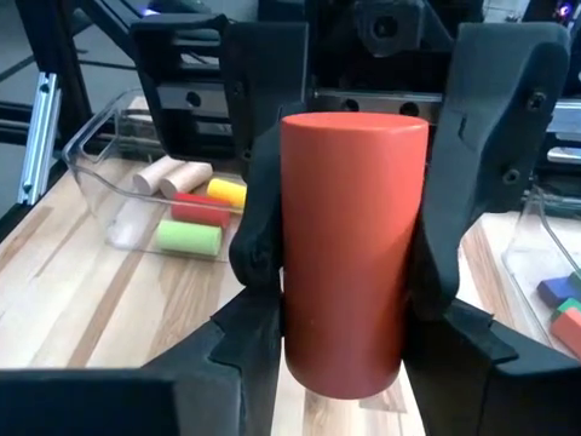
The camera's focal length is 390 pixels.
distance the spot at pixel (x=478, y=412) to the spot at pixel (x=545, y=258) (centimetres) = 47
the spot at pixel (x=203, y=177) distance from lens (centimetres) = 48
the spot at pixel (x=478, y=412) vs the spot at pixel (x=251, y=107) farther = spot at pixel (x=251, y=107)
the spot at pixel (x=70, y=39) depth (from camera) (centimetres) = 45
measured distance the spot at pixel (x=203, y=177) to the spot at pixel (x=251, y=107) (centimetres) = 37
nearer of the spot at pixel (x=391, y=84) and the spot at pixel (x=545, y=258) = spot at pixel (x=391, y=84)
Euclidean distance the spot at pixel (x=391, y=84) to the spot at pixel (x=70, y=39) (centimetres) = 45
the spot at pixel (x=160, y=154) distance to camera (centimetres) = 51
